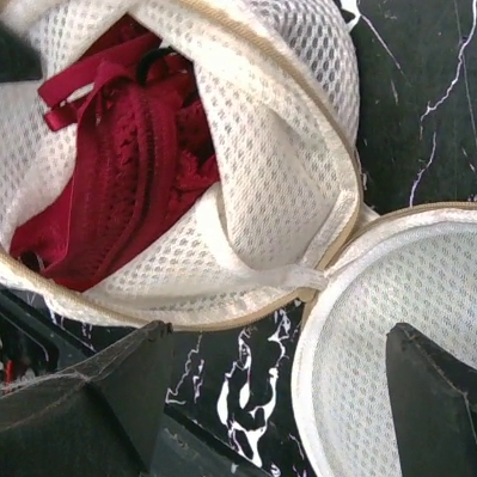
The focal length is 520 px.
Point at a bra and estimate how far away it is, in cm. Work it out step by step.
Pixel: (118, 147)
Endpoints: (40, 87), (164, 233)
Span in pixels = sqrt((164 - 40)^2 + (233 - 87)^2) = 192 px
Physical span ≈ 7.2 cm
Depth = focal length * physical span / span in pixels = 520 * 7.2 / 192 = 19.5 cm
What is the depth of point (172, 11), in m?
0.169
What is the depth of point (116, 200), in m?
0.182
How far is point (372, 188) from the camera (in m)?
0.222
